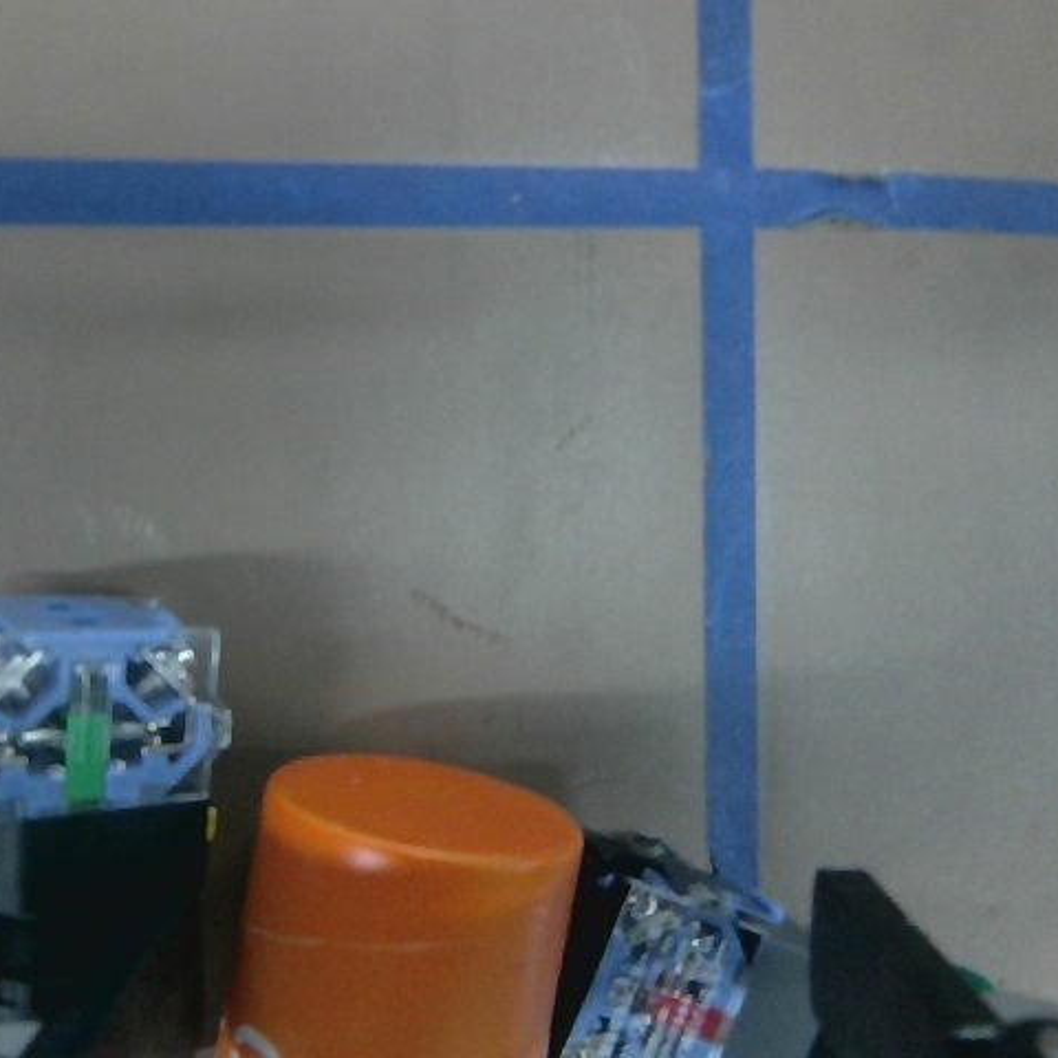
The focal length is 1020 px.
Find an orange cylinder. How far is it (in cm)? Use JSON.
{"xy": [411, 893], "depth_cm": 12.5}
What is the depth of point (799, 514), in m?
0.182
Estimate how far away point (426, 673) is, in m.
0.170
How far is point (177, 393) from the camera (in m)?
0.160
